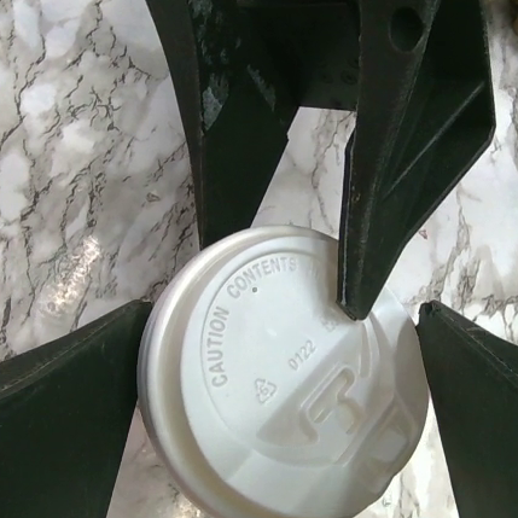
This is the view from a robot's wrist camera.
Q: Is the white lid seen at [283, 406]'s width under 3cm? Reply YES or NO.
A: NO
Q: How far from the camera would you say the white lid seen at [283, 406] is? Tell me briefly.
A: Around 12.7cm.
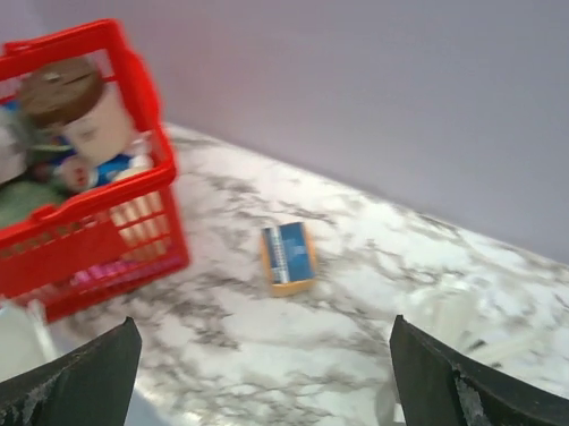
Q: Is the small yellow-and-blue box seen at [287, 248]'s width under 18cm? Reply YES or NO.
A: YES
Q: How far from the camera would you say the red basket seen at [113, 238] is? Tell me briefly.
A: Around 54.2cm.
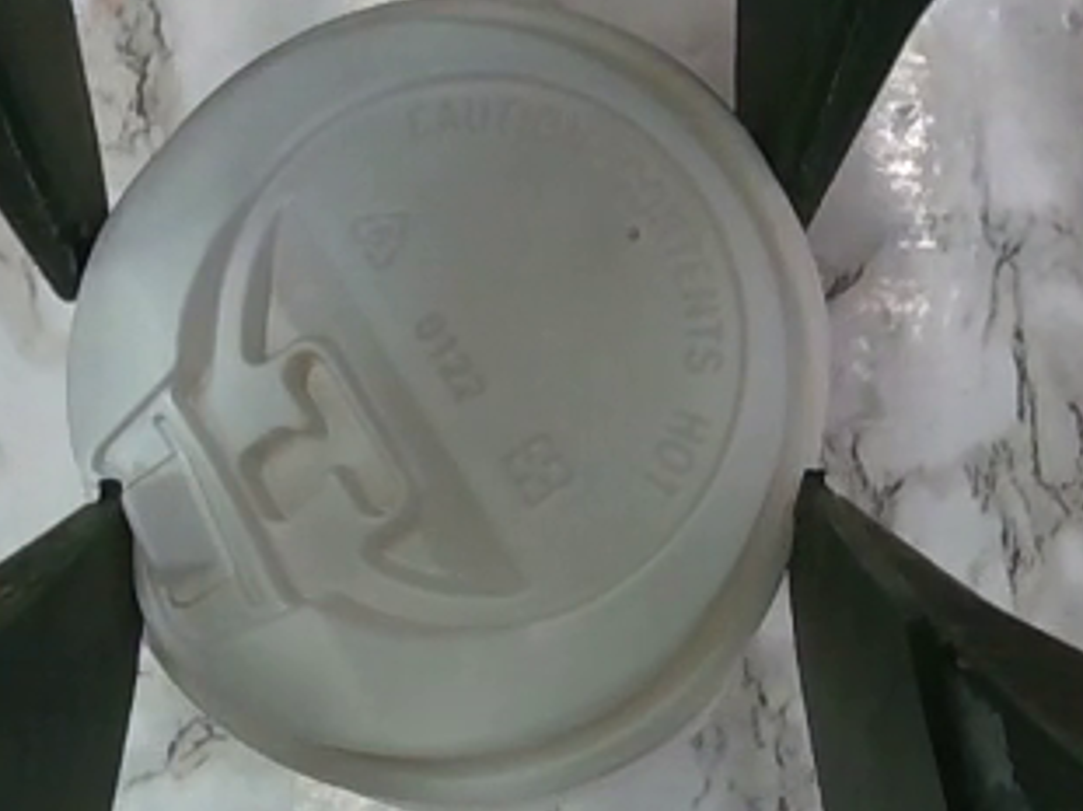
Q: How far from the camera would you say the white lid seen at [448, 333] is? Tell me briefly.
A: Around 14.2cm.
